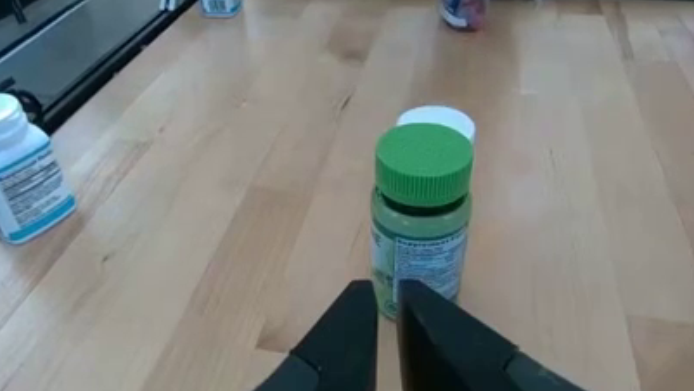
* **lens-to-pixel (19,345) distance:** 29.1 cm
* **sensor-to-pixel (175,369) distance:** 27.6 cm
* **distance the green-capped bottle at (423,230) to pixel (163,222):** 19.2 cm
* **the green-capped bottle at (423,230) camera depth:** 25.0 cm
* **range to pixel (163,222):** 36.5 cm
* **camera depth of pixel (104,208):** 37.8 cm
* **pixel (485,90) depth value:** 48.9 cm
